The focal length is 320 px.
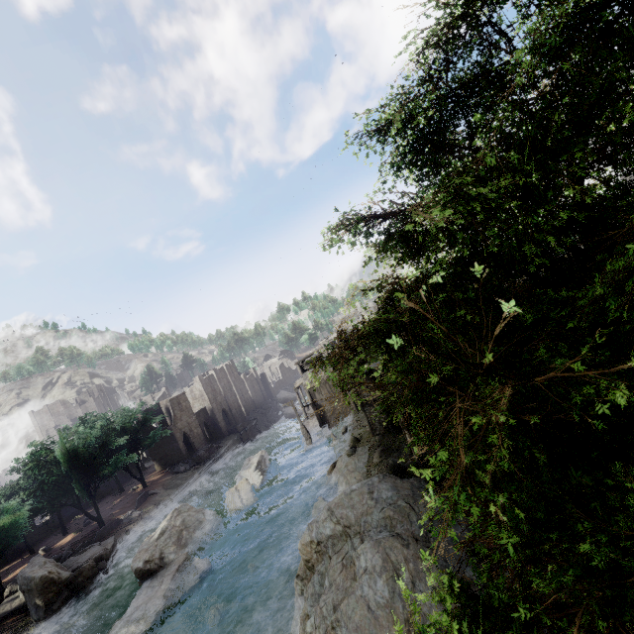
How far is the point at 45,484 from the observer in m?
33.0

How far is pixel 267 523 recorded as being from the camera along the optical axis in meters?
26.0

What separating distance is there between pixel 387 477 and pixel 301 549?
18.2ft

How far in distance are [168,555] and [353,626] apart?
20.2 meters

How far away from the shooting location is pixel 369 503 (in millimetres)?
15297

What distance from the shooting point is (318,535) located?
603 inches

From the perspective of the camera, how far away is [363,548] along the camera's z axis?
1256cm

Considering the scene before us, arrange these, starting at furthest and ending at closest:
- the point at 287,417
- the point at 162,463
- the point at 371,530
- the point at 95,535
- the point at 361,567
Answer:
the point at 287,417 > the point at 162,463 > the point at 95,535 > the point at 371,530 > the point at 361,567

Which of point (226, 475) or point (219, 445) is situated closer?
point (226, 475)

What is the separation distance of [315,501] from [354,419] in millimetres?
15793

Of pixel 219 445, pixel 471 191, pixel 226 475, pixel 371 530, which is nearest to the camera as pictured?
pixel 471 191

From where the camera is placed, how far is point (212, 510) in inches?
1200

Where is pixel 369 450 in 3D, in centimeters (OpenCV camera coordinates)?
(440, 1128, 2683)

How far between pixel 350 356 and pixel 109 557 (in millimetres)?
36473

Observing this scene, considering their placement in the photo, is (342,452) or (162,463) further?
(162,463)

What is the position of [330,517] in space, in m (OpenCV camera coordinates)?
(0.67, 10.01, 15.82)

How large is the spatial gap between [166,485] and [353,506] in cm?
3827

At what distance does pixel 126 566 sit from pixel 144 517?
8668mm

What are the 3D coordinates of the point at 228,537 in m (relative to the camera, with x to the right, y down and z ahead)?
(-7.52, 18.70, 26.89)

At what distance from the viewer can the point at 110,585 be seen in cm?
2591

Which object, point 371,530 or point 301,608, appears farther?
point 301,608

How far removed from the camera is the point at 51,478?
33.2 meters

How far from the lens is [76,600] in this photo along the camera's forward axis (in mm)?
24891
